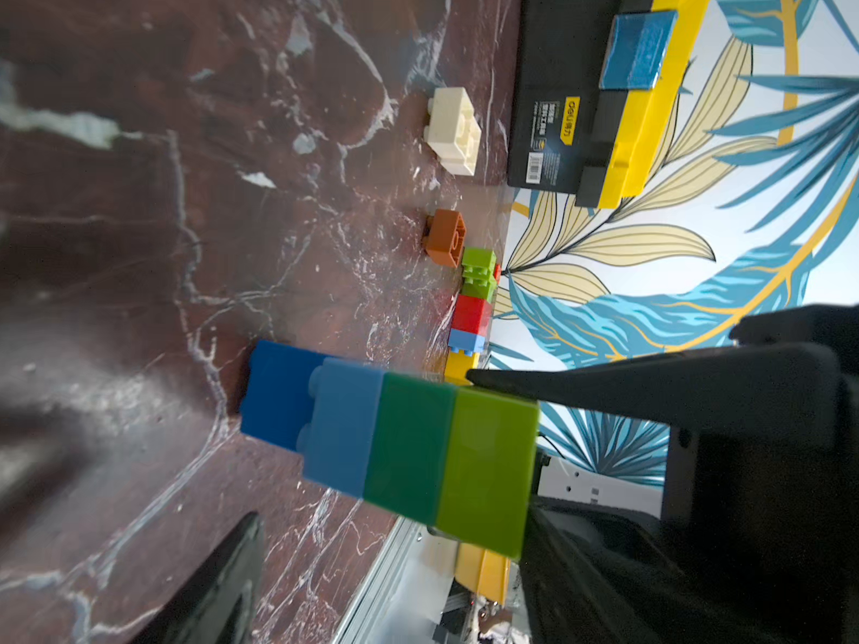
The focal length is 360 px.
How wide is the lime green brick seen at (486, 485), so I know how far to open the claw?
About 0.7 inches across.

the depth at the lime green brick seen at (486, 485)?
It's 3.3 inches away.

